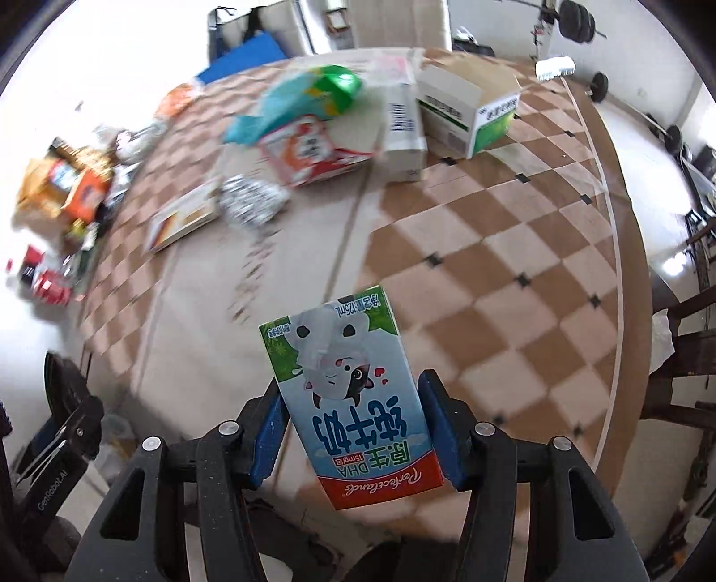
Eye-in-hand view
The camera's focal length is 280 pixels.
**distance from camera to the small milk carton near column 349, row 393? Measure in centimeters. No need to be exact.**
about 9 cm

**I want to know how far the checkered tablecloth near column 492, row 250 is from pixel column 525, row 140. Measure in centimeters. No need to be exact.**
about 17 cm

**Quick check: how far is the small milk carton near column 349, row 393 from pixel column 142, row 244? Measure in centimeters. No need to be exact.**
about 42 cm

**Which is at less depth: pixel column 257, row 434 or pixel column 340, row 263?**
pixel column 257, row 434

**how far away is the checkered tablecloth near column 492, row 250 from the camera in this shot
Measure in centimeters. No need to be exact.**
about 21 cm

